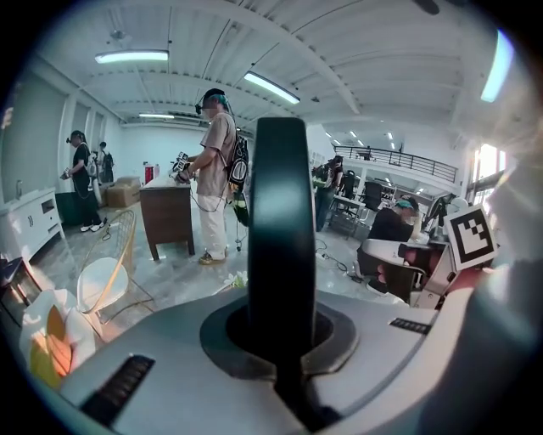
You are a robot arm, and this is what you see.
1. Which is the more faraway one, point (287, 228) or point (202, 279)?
I think point (202, 279).
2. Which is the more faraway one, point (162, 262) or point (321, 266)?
I think point (321, 266).
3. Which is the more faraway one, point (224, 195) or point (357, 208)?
I think point (357, 208).
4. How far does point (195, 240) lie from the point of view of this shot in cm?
It's about 149.6 centimeters away.
